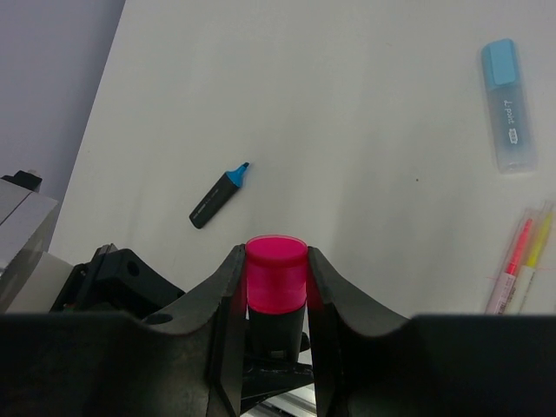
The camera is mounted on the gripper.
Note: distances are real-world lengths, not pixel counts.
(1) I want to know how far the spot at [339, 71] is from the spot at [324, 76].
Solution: It comes to 0.7 inches.
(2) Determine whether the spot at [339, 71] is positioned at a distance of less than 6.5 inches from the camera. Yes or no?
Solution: no
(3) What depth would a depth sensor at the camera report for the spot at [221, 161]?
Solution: Estimated at 16.5 inches.
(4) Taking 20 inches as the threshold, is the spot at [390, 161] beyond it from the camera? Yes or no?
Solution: no
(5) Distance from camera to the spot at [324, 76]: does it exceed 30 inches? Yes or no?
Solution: no
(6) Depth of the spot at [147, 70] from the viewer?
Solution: Close to 20.9 inches.
